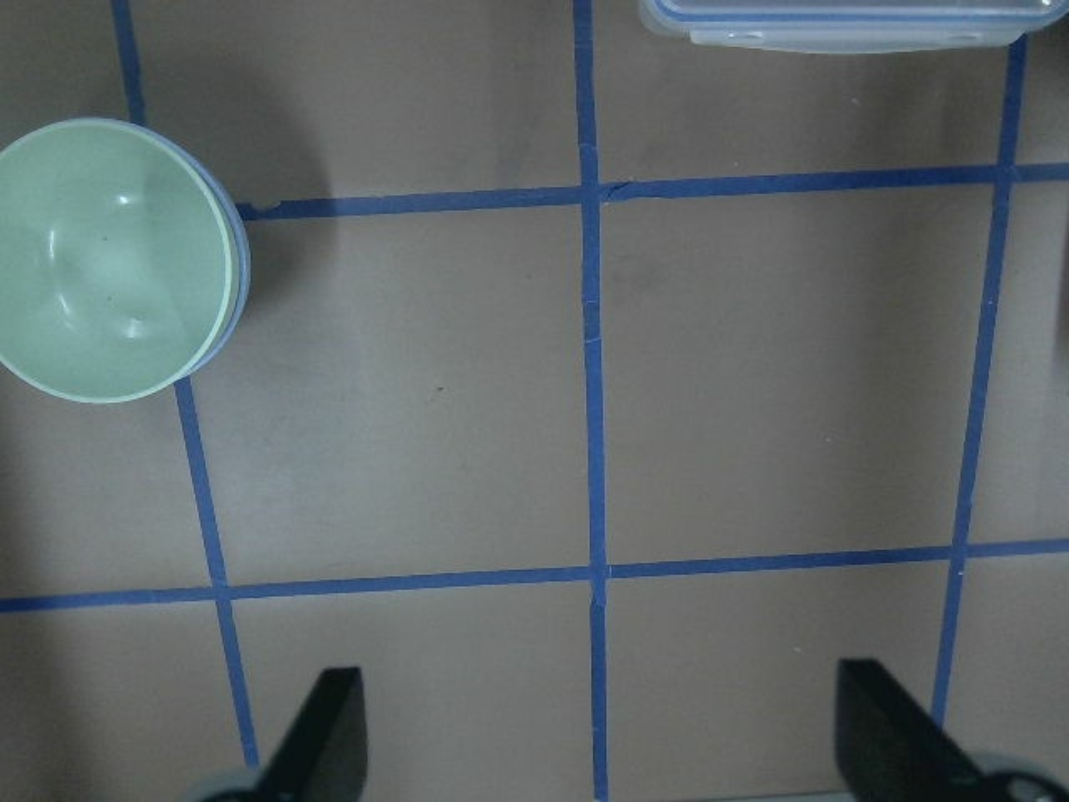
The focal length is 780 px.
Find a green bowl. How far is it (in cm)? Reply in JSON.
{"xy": [124, 249], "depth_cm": 42.9}
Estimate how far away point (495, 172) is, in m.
0.433
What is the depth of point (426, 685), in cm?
53.0
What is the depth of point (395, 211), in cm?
43.9
